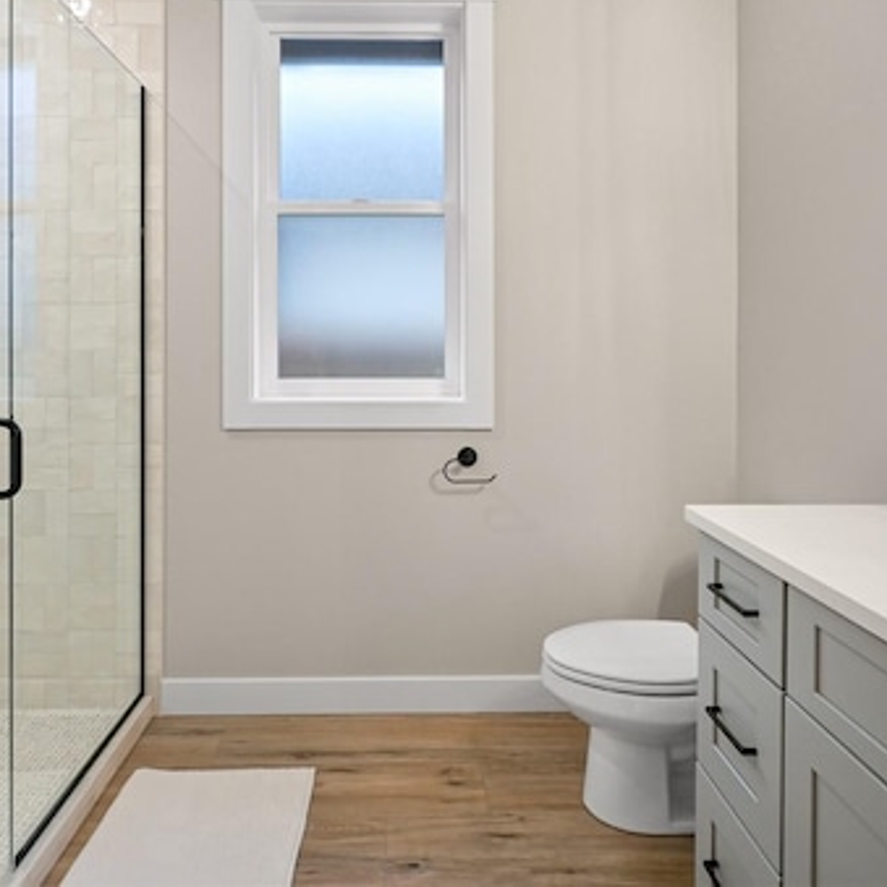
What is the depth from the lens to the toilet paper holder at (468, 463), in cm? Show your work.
Edge pixels: (438, 474), (497, 474)
Physical size parallel to the image plane ≈ 18.2 cm
Size in the image = 497 − 438 = 59 px
Focal length ≈ 850 px
Depth = focal length × physical size ÷ size in the image = 850 × 18.2 ÷ 59 = 262.2 cm
